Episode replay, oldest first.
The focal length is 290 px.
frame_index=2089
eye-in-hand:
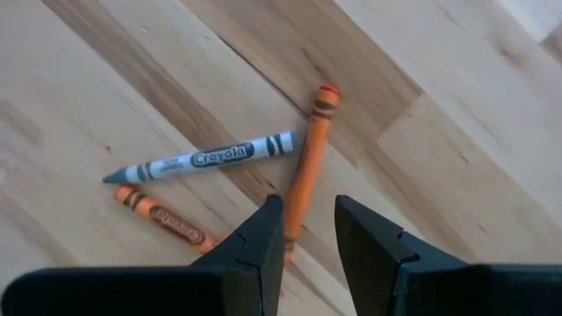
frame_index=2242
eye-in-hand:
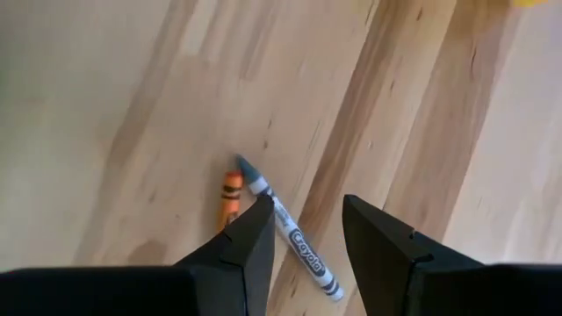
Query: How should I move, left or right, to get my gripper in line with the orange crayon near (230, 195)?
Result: Left
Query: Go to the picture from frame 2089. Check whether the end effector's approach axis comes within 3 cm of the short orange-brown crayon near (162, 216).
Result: No
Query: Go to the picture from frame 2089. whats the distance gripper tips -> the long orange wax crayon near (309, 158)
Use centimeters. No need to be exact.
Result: Around 2 cm
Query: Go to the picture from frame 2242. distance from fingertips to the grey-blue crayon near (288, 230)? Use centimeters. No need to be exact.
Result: Around 4 cm
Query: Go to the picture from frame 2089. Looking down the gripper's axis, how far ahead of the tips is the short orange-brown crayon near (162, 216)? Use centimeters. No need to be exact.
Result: Around 2 cm
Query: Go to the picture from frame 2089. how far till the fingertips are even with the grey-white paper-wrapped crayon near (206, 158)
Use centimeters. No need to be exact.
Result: Around 2 cm
